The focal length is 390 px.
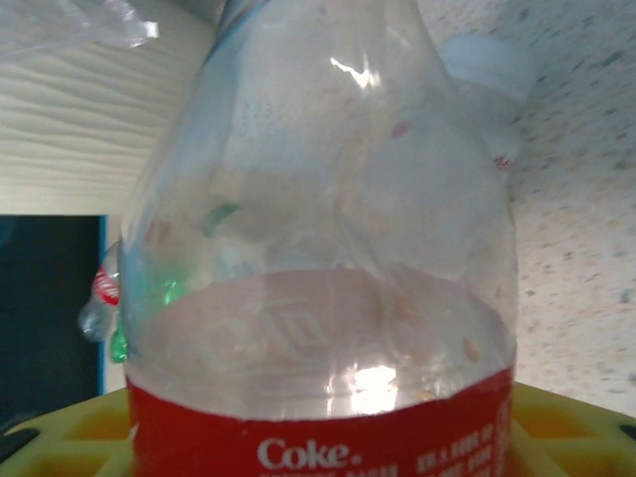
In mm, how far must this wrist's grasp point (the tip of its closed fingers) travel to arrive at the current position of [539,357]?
128

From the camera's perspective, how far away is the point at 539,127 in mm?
176

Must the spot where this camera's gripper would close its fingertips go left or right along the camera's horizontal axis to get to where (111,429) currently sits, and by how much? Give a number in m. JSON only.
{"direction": "left", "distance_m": 0.040}

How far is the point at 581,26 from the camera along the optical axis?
16.5 cm

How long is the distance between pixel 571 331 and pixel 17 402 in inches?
31.42

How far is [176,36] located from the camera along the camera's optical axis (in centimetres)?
33.4

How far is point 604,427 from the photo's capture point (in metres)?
0.062

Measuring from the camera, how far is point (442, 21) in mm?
212

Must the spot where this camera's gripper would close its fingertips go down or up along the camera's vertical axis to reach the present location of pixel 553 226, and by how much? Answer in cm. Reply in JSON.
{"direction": "up", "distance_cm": 4.2}

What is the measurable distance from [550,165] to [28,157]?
33.4 cm

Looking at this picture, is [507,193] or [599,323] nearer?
[599,323]

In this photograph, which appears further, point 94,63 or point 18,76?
point 94,63

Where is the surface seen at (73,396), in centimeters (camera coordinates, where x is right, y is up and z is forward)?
(-43.9, -27.3, 68.5)

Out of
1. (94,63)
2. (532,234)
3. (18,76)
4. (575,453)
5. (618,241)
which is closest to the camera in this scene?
(575,453)

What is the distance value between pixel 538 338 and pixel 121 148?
322mm

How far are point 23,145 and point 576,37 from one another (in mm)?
339

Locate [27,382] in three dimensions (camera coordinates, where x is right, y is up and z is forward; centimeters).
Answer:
(-48.8, -23.3, 64.2)

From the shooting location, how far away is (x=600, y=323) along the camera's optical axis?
0.517ft

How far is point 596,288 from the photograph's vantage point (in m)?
0.159

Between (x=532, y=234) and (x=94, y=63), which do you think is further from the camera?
(x=94, y=63)

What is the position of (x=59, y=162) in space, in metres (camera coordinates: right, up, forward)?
(-0.200, 0.061, 0.295)

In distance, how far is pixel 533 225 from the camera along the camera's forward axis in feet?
0.581

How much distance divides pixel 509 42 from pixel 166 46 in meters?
0.269

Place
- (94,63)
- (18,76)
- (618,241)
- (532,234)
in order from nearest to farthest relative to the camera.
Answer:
(618,241), (532,234), (18,76), (94,63)

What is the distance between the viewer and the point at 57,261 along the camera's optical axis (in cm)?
67.8

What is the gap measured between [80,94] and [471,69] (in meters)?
0.271

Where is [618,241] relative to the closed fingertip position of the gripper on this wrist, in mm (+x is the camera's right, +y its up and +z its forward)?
(118, 35, 61)
